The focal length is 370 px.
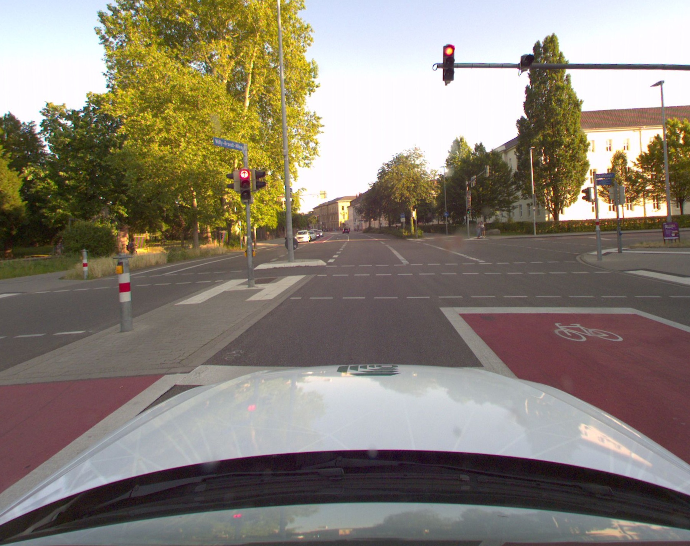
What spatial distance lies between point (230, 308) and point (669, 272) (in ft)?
40.1

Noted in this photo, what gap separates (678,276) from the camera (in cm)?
1004

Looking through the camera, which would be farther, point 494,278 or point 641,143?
point 641,143

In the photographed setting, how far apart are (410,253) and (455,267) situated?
711 centimetres

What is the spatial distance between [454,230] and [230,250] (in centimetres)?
2630

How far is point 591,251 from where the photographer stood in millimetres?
18668

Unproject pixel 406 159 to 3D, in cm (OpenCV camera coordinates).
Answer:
(725, -1307, 4165)

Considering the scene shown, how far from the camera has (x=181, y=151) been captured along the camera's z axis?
28.8 metres

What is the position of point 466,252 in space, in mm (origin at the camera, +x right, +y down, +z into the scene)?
(6788, -1163, 20333)

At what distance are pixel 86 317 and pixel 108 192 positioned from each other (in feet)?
132

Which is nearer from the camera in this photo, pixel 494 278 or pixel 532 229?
pixel 494 278

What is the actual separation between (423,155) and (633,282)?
34.6m

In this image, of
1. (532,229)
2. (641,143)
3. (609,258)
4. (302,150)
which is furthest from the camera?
(641,143)

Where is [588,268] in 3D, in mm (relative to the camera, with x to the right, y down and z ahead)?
(8367, -172, 12410)

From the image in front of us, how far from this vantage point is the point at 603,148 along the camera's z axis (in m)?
47.9

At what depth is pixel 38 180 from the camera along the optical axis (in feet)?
135

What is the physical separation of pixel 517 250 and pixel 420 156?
77.8 ft

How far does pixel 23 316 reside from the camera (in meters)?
8.59

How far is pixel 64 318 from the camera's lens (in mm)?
8118

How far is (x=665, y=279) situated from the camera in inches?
380

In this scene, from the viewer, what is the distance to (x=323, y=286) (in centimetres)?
989

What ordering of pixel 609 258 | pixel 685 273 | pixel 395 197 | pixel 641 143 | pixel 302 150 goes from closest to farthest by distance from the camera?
1. pixel 685 273
2. pixel 609 258
3. pixel 302 150
4. pixel 395 197
5. pixel 641 143

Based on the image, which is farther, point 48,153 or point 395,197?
point 48,153
